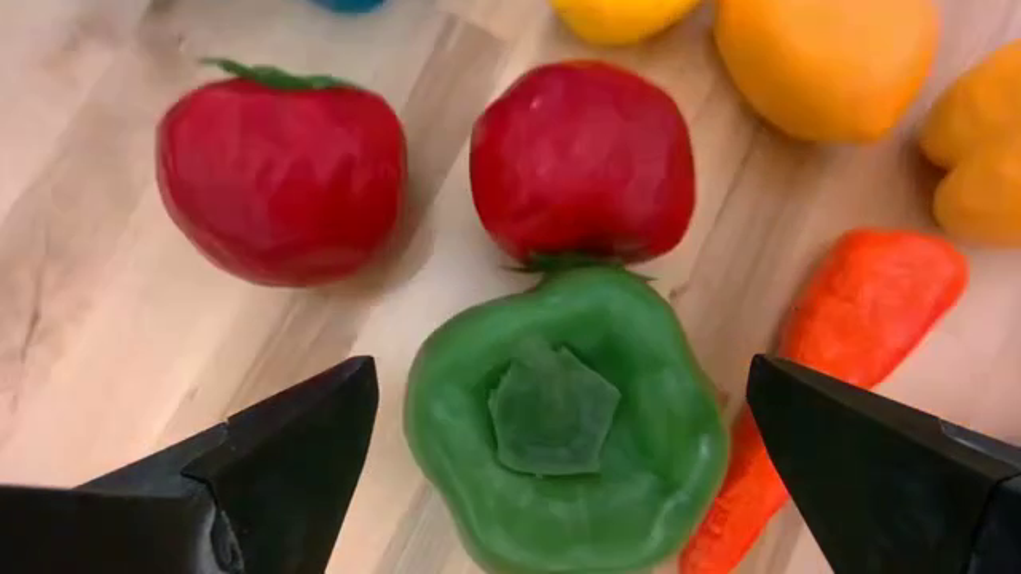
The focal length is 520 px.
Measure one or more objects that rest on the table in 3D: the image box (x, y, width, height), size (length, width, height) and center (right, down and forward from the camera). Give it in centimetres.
- red tomato: [158, 78, 249, 207]; [5.9, 4.8, 6.6]; [-5.9, -2.5, 15.7] cm

